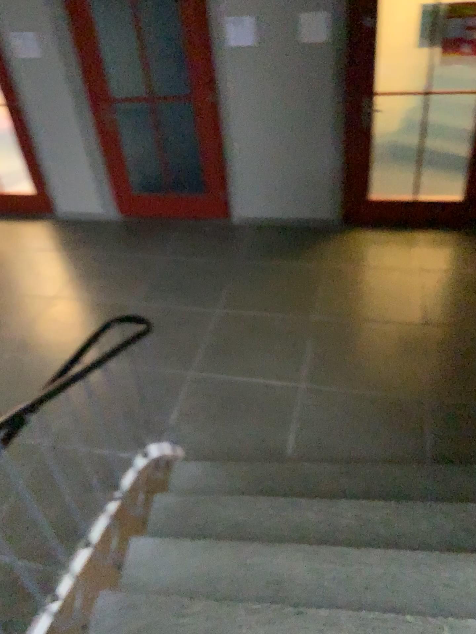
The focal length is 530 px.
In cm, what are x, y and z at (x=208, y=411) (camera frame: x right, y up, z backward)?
(-17, -61, -324)

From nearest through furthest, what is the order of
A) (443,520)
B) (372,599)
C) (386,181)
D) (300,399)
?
(372,599) → (443,520) → (300,399) → (386,181)

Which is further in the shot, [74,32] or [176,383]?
[74,32]

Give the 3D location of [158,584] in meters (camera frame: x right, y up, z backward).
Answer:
(-0.28, -0.98, -1.90)

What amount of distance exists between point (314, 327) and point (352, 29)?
7.20ft

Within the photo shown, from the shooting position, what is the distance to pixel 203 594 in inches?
72.1

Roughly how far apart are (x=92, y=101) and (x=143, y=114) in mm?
475

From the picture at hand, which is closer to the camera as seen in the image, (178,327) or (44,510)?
(44,510)

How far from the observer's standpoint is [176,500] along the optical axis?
7.95 ft

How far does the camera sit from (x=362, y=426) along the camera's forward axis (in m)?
3.04

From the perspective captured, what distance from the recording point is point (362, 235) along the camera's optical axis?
4668 millimetres

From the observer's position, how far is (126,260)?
15.6ft

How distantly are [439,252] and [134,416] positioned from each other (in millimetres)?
2766

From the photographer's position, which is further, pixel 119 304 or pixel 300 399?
pixel 119 304

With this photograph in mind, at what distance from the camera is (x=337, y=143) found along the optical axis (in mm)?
4418

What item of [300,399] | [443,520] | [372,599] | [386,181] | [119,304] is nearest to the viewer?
[372,599]

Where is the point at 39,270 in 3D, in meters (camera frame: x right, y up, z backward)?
(-1.75, 0.36, -4.74)

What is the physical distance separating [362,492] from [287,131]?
9.97 ft

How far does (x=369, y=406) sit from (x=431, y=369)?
502mm

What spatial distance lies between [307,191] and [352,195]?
39cm

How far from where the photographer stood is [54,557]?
2.54 metres

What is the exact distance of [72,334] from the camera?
396 centimetres

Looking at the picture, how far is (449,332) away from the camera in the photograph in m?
3.58
